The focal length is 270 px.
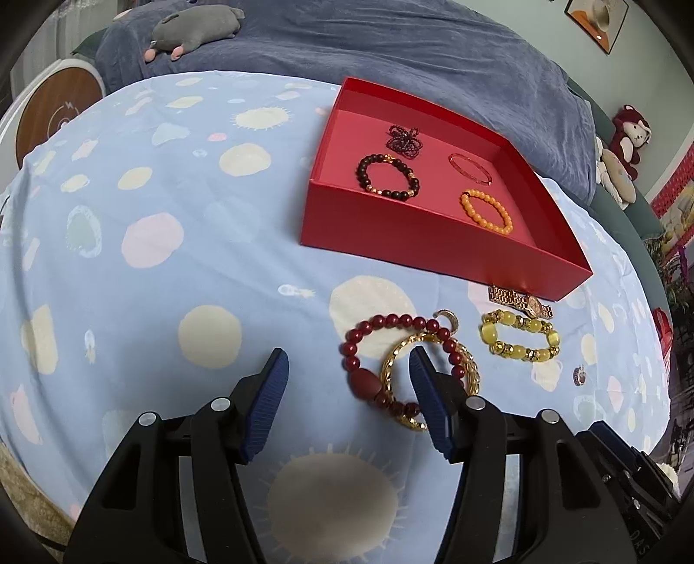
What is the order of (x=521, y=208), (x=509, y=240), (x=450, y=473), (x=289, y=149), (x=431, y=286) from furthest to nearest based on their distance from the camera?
(x=521, y=208) → (x=289, y=149) → (x=431, y=286) → (x=509, y=240) → (x=450, y=473)

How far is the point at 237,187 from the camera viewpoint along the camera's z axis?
17.7 centimetres

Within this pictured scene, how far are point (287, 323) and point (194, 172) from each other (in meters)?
0.150

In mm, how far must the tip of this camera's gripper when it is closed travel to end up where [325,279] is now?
45

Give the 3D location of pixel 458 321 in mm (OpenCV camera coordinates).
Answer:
(71, 26, 160)

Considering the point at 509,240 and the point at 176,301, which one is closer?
the point at 176,301

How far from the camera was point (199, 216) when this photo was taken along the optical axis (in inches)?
6.11

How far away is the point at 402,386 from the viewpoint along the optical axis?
5.10 inches

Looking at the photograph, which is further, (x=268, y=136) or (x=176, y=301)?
(x=268, y=136)

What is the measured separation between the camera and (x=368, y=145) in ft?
0.822

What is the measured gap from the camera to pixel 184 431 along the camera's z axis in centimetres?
6.4

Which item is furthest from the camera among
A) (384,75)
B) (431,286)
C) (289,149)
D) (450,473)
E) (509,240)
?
(384,75)

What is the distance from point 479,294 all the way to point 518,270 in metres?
0.036

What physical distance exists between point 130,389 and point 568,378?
302 mm

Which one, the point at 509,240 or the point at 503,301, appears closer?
the point at 509,240

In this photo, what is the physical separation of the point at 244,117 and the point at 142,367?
0.265 meters

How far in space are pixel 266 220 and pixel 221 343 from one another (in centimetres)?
8.6

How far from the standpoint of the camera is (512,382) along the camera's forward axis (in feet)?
0.474

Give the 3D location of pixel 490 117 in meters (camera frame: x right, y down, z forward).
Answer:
(0.531, -0.610, 0.748)

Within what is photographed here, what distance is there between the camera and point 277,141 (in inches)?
8.69

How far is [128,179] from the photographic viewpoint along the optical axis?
0.158 metres

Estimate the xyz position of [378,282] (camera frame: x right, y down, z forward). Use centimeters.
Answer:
(1.9, 0.0, 16.1)

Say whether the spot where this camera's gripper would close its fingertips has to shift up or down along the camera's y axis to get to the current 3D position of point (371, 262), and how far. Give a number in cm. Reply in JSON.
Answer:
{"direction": "up", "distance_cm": 4.7}

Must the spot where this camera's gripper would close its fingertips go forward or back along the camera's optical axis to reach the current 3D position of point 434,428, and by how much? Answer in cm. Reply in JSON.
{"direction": "back", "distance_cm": 5.1}

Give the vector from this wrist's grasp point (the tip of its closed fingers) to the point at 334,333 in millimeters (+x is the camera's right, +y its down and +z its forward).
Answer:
(-6, -8, 6)

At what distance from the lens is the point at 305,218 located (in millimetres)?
142

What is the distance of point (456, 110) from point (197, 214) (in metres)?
0.894
